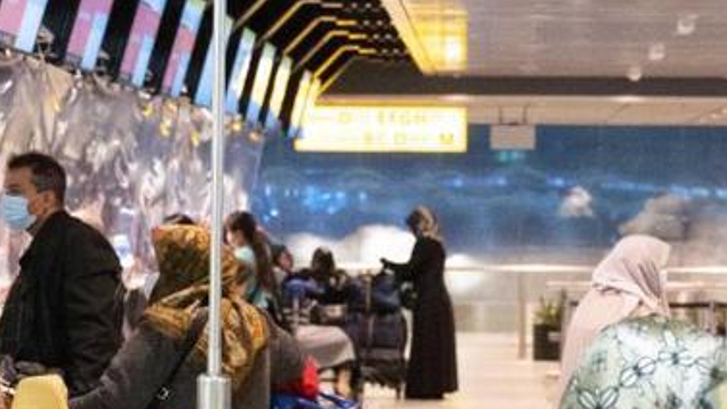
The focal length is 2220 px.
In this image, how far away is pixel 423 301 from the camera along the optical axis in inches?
757

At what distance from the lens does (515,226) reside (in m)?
34.2

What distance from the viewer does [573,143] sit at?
34450mm

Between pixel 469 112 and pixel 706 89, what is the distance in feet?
17.7

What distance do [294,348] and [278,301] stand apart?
5931 millimetres

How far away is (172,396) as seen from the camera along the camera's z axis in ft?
20.3

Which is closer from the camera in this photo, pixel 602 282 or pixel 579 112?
pixel 602 282

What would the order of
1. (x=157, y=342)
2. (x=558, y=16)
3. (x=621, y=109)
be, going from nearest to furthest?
(x=157, y=342), (x=558, y=16), (x=621, y=109)

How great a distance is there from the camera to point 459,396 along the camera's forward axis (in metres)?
20.5

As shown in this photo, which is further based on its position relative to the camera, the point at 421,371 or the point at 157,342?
the point at 421,371

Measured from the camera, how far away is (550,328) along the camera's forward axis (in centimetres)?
2571

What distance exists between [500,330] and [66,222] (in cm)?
2625

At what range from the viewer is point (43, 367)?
740 cm

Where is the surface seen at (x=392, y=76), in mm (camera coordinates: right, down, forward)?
(387, -1722, 29997)

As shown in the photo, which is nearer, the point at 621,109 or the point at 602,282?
the point at 602,282

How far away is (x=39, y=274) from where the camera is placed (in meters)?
7.45

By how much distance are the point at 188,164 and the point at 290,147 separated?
1474 centimetres

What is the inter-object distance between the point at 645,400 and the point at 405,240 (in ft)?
102

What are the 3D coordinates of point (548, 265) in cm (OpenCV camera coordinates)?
(283, 93, 3408)

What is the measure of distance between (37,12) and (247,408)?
4985 millimetres

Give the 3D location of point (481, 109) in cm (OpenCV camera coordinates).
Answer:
(170, -138, 3225)

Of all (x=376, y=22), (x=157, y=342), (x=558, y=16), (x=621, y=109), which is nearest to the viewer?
(x=157, y=342)

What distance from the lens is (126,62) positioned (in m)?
14.6
